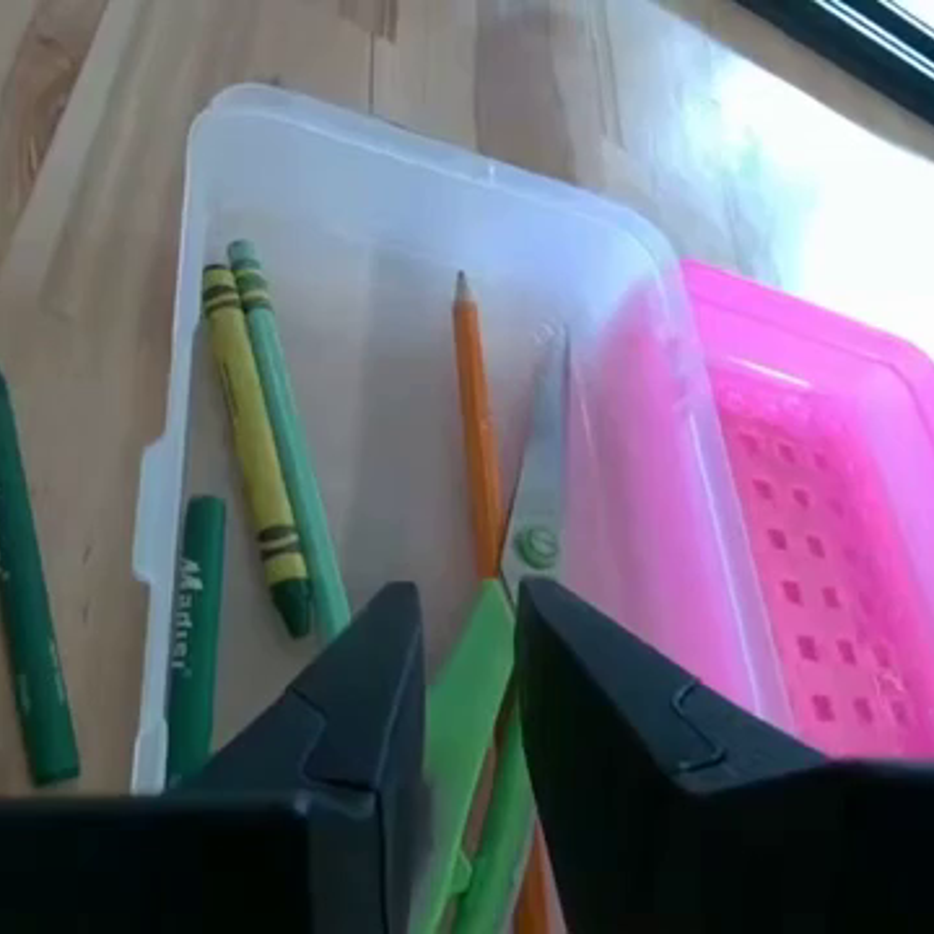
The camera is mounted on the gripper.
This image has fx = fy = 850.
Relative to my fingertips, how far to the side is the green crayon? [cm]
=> 4.0 centimetres to the left
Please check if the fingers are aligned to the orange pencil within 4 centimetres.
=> yes
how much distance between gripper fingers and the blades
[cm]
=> 13.3 centimetres
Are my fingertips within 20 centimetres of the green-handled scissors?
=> yes
